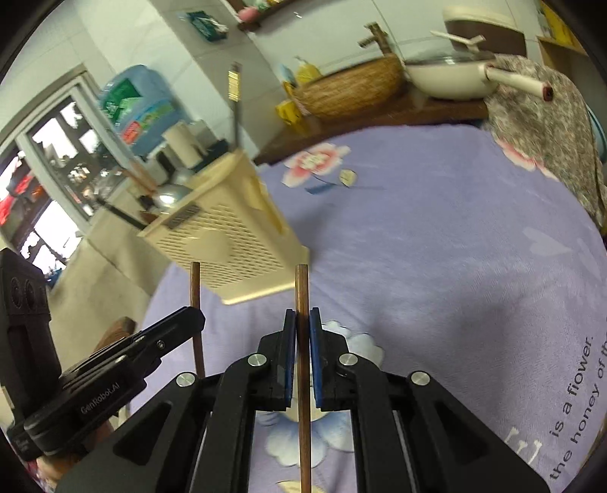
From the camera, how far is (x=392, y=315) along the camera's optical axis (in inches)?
7.51

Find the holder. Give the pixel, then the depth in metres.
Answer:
(228, 234), 0.217 metres

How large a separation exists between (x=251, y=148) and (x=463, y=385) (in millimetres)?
957

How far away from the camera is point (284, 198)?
43.5 cm

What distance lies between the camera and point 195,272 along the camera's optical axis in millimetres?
164

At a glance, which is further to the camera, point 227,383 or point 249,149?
point 249,149

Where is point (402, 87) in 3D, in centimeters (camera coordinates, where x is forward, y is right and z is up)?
(55.5, 32.1, 54.1)

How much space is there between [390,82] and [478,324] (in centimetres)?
67.3

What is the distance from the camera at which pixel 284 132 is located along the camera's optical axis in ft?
2.820

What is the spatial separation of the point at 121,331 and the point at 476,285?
69.2 centimetres

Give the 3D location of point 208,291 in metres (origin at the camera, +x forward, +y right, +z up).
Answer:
(0.360, -0.157, -0.060)

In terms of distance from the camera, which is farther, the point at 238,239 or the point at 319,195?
the point at 319,195

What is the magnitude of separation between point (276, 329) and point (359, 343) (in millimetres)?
96

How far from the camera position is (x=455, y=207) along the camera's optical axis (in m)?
0.218

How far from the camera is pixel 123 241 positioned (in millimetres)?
818

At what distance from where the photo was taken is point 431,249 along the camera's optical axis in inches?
8.22

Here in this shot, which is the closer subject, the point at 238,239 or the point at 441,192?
the point at 238,239

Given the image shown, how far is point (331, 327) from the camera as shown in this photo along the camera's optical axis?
0.215 metres
